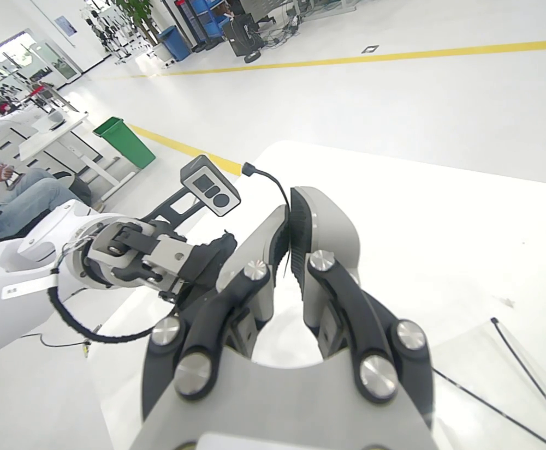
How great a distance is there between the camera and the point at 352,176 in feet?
1.453

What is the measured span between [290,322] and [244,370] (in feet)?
0.970

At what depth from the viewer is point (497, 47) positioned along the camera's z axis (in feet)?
4.521

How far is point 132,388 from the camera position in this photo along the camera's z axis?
40.0cm

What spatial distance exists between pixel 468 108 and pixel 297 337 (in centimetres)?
160.9

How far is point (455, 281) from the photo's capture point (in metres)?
0.287

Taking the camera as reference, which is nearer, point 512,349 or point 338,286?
point 338,286

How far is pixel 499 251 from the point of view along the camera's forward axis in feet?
0.925

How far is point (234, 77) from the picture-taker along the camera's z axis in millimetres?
3078

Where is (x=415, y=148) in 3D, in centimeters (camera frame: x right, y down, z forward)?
(79.7, -43.1, 126.0)

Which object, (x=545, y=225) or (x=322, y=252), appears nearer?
(x=322, y=252)

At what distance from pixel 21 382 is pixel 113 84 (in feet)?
17.549

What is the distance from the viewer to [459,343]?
0.257 m

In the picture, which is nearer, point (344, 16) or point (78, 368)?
point (78, 368)

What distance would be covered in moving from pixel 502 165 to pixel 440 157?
246 mm

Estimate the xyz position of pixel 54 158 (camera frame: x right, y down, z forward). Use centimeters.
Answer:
(-238.0, -75.3, 277.6)

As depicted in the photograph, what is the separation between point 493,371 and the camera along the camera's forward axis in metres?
0.236
